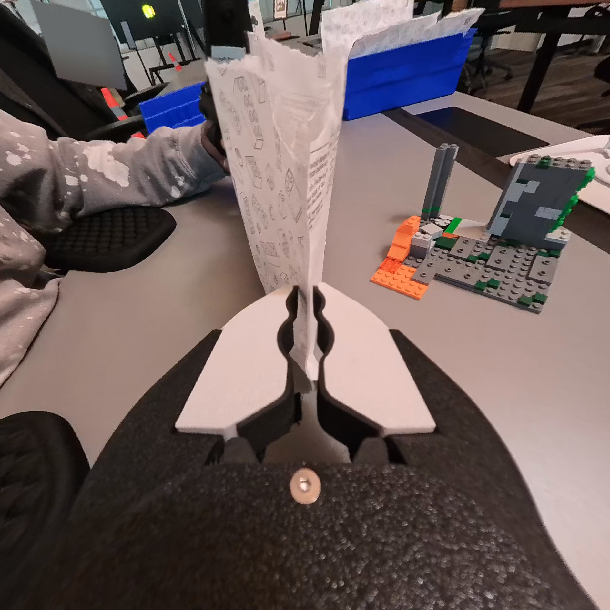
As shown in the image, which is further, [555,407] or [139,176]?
[139,176]

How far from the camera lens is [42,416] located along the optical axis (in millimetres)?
189

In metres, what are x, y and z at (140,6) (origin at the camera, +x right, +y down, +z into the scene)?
(-2.492, -4.526, 3.940)

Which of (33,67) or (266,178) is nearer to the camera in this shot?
(266,178)

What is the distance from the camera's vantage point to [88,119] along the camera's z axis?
38.24 inches

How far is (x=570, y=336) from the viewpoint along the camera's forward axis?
18.6 centimetres

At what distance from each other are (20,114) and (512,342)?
3.969ft

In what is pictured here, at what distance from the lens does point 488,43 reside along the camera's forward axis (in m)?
2.901

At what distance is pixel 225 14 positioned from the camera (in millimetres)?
263

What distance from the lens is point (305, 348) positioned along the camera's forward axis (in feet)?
0.522

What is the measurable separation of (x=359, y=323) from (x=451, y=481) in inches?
2.14

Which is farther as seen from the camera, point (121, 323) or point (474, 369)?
point (121, 323)

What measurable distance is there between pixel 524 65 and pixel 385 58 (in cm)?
459.5

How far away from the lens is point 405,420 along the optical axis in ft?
0.214

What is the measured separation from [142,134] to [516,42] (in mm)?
5720

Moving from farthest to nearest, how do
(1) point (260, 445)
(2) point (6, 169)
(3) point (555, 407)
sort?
(2) point (6, 169), (3) point (555, 407), (1) point (260, 445)

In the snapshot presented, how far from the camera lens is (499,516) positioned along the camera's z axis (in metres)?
0.049

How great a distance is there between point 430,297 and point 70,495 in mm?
285

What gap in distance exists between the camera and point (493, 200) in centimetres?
30.7

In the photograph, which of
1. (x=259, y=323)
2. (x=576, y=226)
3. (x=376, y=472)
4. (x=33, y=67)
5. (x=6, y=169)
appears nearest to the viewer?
(x=376, y=472)

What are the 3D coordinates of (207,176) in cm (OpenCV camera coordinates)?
(-14.7, -19.4, 39.3)

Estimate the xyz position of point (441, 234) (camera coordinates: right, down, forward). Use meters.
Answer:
(0.138, -0.070, 0.261)

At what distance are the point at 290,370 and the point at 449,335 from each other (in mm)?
168
